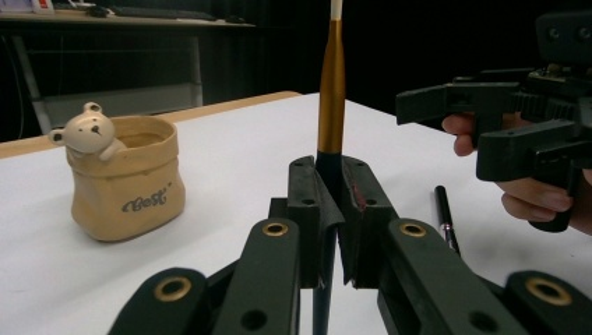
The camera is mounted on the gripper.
### How far is the slim pen at (331, 105) from me, looking through this camera (inches)?
3.1

### Camera-to-pixel (189, 24) range (inches)?
46.5

### Camera-to-pixel (210, 271) range (inches)?
8.7

### Which of these is closer to the viewer: pixel (557, 151) or pixel (16, 36)?
pixel (557, 151)

### How far from the camera would you say pixel (281, 81) is (inches)?
61.3

### I'd like the distance from the camera to pixel (43, 212). Measure in inches.
10.1

